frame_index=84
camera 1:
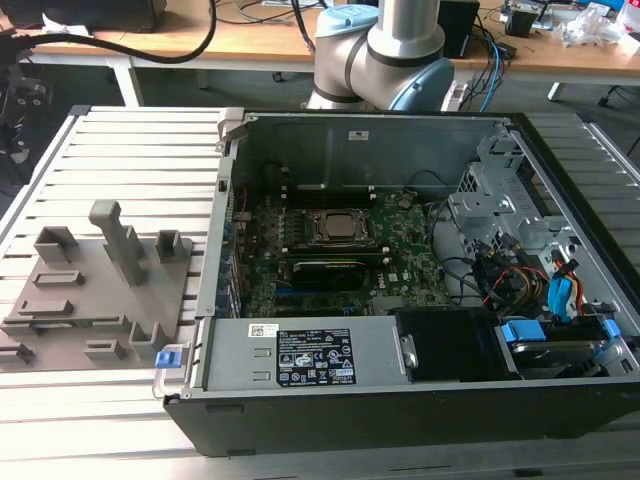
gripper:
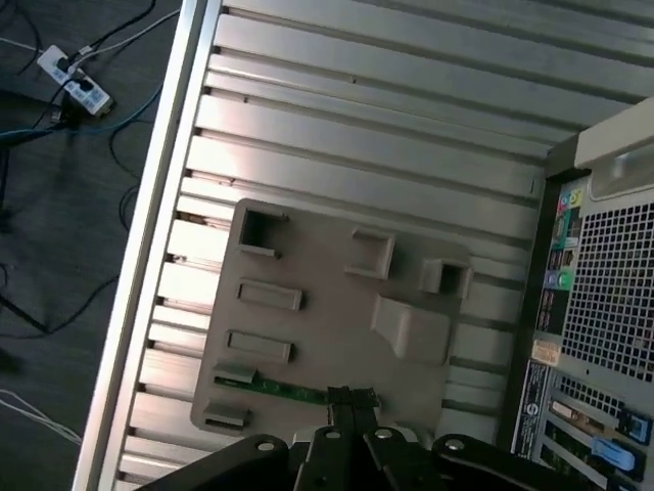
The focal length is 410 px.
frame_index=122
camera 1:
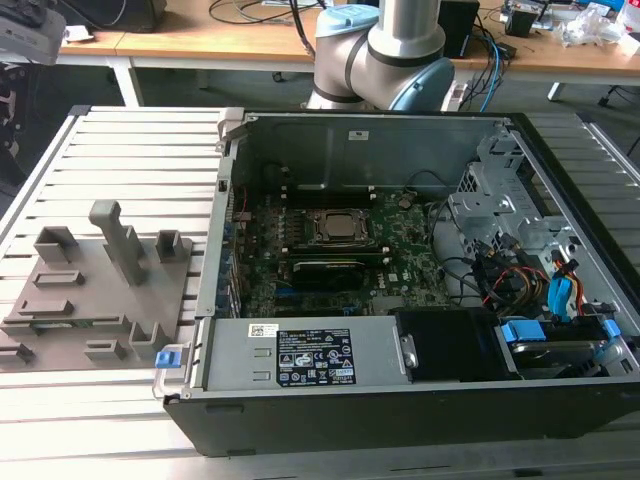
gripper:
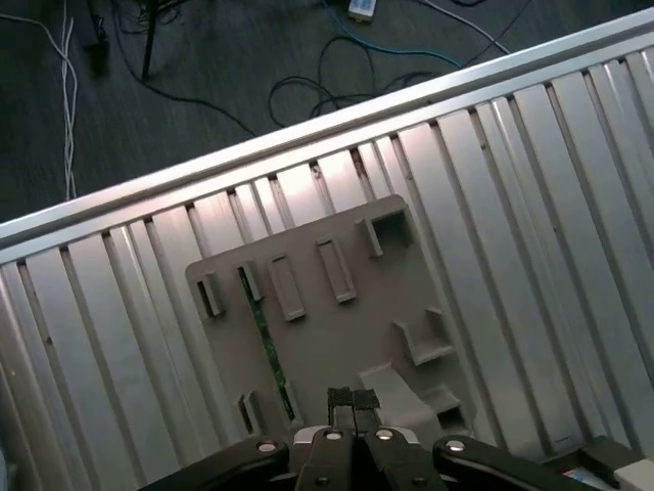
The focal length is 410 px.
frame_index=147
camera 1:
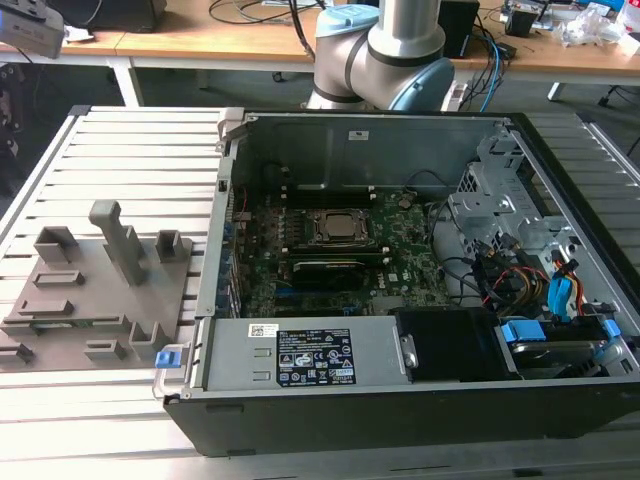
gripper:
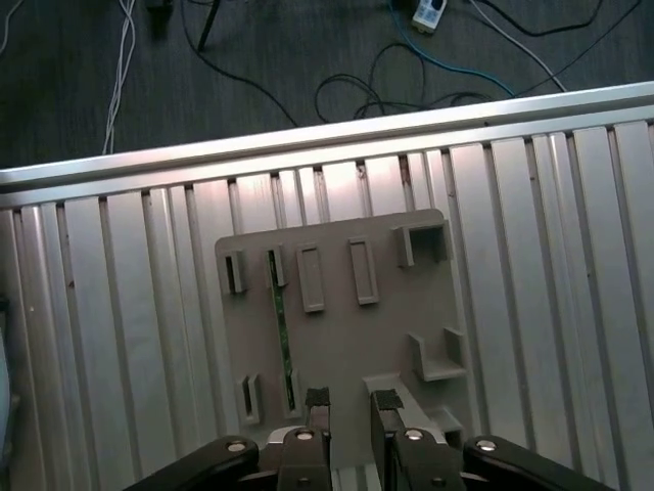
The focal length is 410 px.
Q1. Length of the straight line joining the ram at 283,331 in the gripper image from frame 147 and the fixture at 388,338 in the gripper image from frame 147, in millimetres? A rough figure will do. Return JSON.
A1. {"estimate_mm": 93}

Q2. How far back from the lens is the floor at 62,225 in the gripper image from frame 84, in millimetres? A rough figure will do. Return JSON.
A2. {"estimate_mm": 1178}

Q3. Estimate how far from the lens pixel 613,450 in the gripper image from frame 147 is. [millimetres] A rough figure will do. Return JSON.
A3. {"estimate_mm": 366}

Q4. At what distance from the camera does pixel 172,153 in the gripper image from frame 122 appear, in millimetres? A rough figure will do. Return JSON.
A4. {"estimate_mm": 1189}

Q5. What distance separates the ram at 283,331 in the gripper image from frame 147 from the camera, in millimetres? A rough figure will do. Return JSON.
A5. {"estimate_mm": 347}

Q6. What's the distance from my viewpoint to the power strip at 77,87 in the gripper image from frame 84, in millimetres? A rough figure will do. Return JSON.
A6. {"estimate_mm": 1162}

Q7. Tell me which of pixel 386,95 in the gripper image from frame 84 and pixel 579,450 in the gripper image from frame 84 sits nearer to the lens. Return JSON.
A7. {"estimate": "pixel 579,450 in the gripper image from frame 84"}

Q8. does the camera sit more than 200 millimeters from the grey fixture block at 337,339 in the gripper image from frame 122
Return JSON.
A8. {"estimate": true}

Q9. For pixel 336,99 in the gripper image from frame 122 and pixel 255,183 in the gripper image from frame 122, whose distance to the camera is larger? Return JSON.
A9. {"estimate": "pixel 336,99 in the gripper image from frame 122"}

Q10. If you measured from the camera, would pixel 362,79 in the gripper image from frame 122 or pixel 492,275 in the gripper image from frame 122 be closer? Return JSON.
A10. {"estimate": "pixel 492,275 in the gripper image from frame 122"}

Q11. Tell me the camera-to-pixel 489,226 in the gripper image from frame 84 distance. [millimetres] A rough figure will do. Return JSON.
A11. {"estimate_mm": 374}

